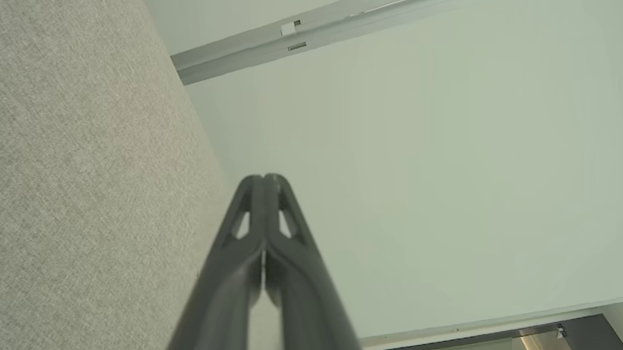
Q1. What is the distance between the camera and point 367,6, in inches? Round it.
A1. About 28 in

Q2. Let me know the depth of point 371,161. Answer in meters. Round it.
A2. About 0.91 m

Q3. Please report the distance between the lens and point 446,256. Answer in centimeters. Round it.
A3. About 111 cm

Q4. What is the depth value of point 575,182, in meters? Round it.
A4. About 0.99 m

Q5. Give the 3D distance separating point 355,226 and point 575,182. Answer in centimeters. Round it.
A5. About 50 cm

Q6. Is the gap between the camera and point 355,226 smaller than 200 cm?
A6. Yes

